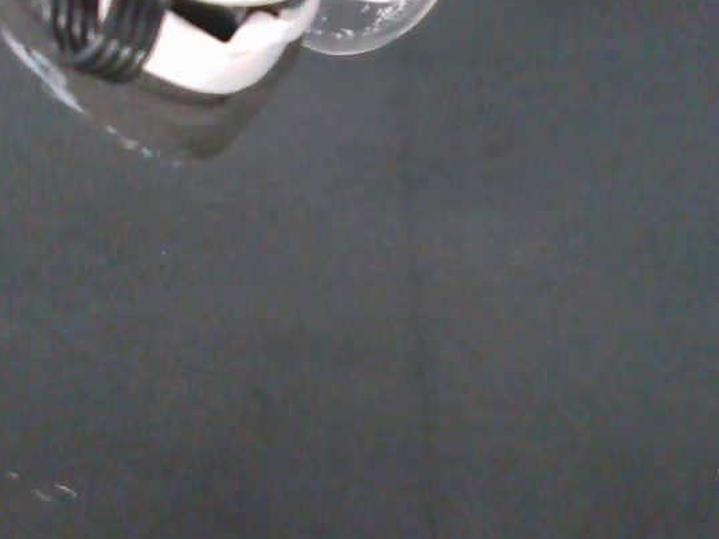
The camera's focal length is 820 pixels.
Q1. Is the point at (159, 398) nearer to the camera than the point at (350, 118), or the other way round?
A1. The point at (159, 398).

